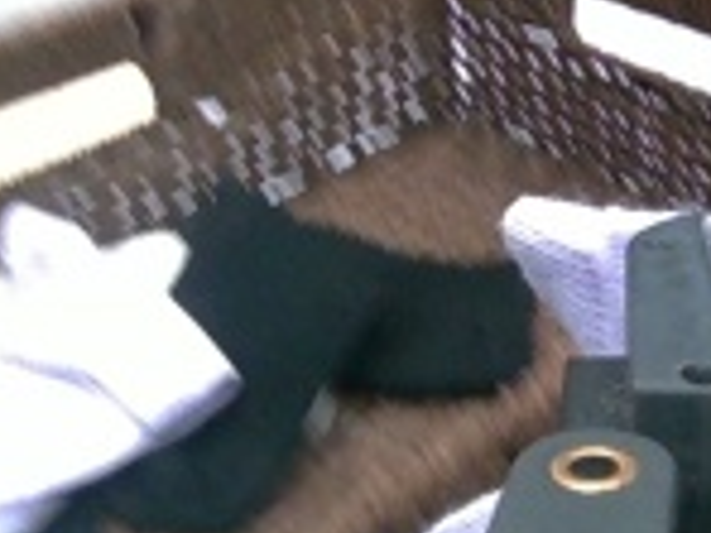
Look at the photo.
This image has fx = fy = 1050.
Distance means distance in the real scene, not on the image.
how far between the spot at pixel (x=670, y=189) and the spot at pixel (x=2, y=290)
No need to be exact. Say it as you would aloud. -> twenty-five centimetres
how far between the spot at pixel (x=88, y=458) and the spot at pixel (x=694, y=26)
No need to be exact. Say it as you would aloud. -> twenty-five centimetres
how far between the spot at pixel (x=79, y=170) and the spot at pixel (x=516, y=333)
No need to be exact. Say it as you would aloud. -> seventeen centimetres
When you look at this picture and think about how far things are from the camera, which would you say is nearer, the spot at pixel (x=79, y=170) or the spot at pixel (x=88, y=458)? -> the spot at pixel (x=88, y=458)
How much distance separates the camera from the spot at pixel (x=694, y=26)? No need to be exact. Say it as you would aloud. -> thirty-eight centimetres
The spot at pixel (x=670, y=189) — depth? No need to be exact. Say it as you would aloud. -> forty-two centimetres
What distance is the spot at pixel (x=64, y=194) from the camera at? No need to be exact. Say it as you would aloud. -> forty-two centimetres
